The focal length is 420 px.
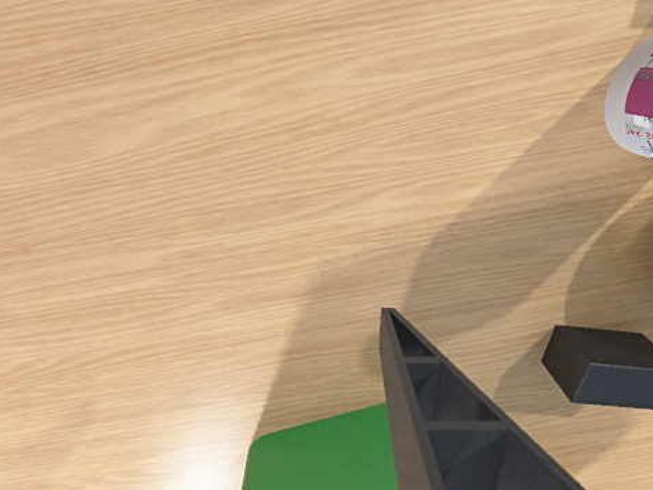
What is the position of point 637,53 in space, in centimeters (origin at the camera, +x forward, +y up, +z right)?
(19.9, 9.1, 14.7)

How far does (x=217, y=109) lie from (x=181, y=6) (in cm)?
4.7

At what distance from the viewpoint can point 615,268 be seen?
9.94 inches

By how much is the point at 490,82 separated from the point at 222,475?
316mm

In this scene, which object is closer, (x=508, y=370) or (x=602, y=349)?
(x=602, y=349)

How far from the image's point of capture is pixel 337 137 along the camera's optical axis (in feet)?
0.714

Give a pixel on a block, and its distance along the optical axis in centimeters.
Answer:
(610, 367), 23.5 centimeters

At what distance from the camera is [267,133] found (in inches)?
8.51

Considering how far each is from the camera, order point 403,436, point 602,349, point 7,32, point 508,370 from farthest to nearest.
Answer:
point 508,370, point 602,349, point 7,32, point 403,436

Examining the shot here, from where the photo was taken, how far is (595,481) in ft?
1.077

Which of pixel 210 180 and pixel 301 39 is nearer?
pixel 301 39

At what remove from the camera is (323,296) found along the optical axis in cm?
25.6

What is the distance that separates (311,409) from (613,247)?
215 millimetres

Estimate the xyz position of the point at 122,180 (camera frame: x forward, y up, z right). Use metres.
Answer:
(0.224, 0.034, -0.108)

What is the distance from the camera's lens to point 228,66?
203mm

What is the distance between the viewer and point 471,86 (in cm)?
20.9

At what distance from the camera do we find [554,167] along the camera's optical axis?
227mm

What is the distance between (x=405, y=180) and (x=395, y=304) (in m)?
0.078
